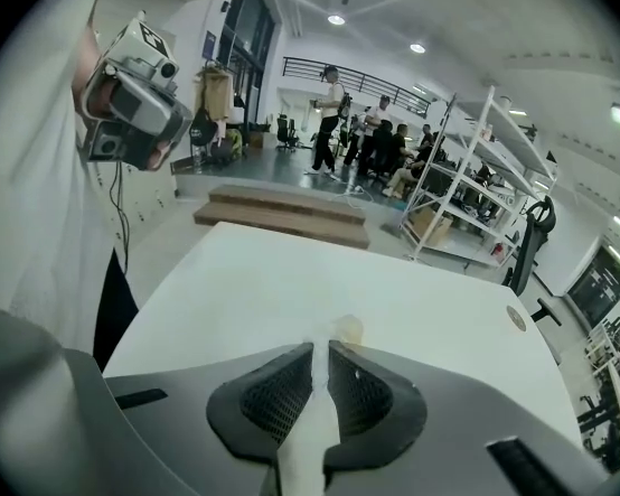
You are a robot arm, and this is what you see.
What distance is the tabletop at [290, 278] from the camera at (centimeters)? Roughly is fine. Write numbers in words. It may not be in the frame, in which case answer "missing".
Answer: Seventeen centimetres.
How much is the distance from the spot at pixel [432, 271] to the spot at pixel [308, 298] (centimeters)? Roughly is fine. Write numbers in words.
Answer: Twenty centimetres.
